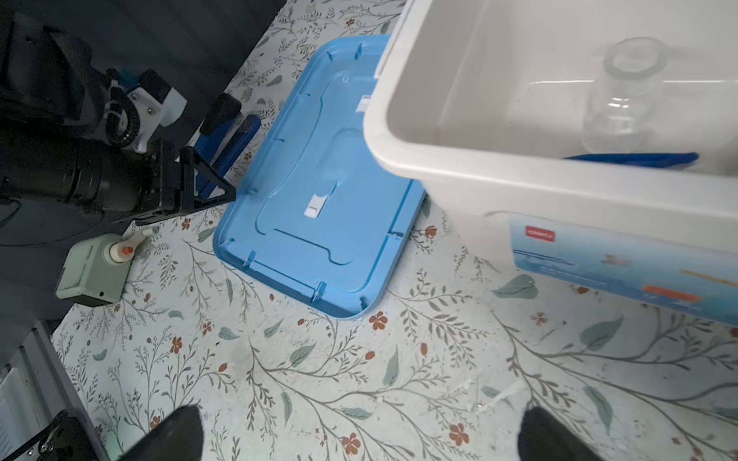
Question: What's nearer the camera in this picture, the surface at [596, 41] or the surface at [618, 182]? Answer in a sentence.
Answer: Between the surface at [596, 41] and the surface at [618, 182], the one that comes first in depth is the surface at [618, 182].

Question: i need the depth for the surface at [559, 75]
Answer in a sentence.
Answer: From the look of it, the surface at [559, 75] is 32.6 cm from the camera.

Question: Please estimate how far the surface at [263, 210] lies from the surface at [141, 394]. Answer in a sentence.
Answer: From the surface at [263, 210] to the surface at [141, 394] it is 24.4 cm.

Question: Camera-to-surface at [141, 394] range? Answer in a sentence.
Answer: The distance between the lens and the surface at [141, 394] is 38.8 cm.

Question: So how far away from us is the surface at [679, 413] in this picture? Answer in a sentence.
Answer: Seen from the camera, the surface at [679, 413] lies at a depth of 21.5 cm.

Question: what's the real distance the surface at [718, 107] to the surface at [596, 41]
Answer in a sentence.
Answer: The actual distance between the surface at [718, 107] and the surface at [596, 41] is close to 10.3 cm.

Question: The surface at [618, 182] is how far from the surface at [559, 75]? Answer in a sentence.
Answer: The straight-line distance between the surface at [559, 75] and the surface at [618, 182] is 25.7 cm.

